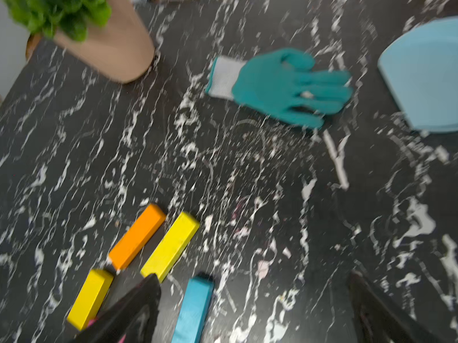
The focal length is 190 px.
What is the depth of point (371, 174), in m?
0.244
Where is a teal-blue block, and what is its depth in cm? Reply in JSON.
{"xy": [193, 311], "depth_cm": 22.8}
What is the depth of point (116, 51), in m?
0.308
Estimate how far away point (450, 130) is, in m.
0.233
